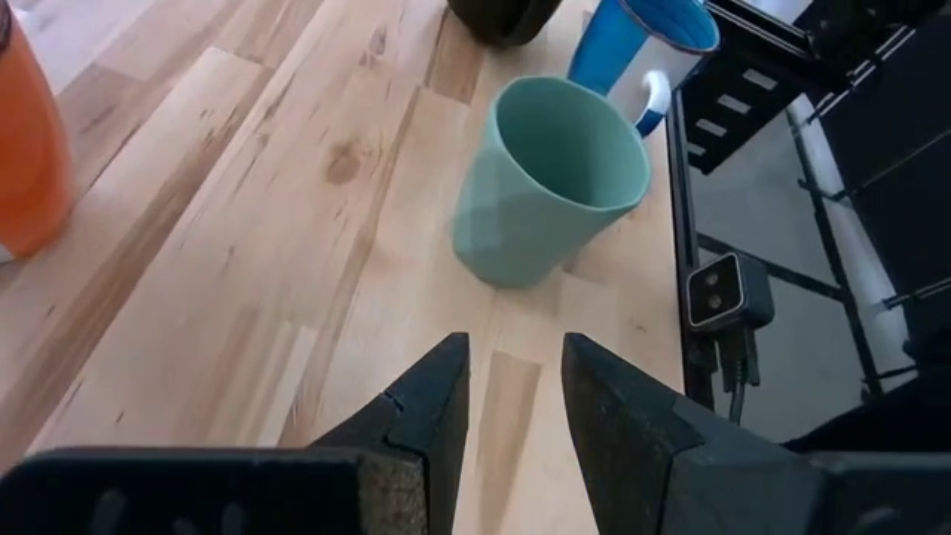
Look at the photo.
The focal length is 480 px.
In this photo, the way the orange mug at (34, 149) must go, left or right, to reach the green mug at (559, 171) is right.
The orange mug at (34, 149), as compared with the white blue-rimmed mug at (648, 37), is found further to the left in the image.
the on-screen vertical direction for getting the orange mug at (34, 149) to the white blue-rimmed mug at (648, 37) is up
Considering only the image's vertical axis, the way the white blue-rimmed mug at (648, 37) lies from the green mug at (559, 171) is up.
